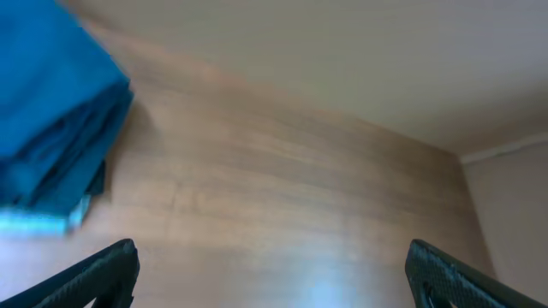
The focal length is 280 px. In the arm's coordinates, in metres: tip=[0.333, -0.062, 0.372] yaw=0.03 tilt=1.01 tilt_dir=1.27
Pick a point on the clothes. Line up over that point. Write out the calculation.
Clothes: pixel (51, 111)
Where the gripper would land: (148, 283)
Gap right in the picture ≈ -0.150 m
Gap up in the picture ≈ 0.167 m
Picture right, in the arm's axes = (cos(yaw), sin(yaw)) = (cos(0.03), sin(0.03)) = (1.000, 0.030)
Picture up, in the arm's axes = (-sin(yaw), cos(yaw)) = (-0.030, 1.000)
Move = gap right * picture right + gap up * picture up = -0.150 * (1.000, 0.030) + 0.167 * (-0.030, 1.000) = (-0.155, 0.163) m
Goal = tip + move = (0.333, -0.062) + (-0.155, 0.163) = (0.178, 0.101) m
Distance to move = sqrt((-0.155)^2 + 0.163^2) = 0.225 m
Lined up before moving (within 0.02 m)? 0.225 >= 0.02, so no
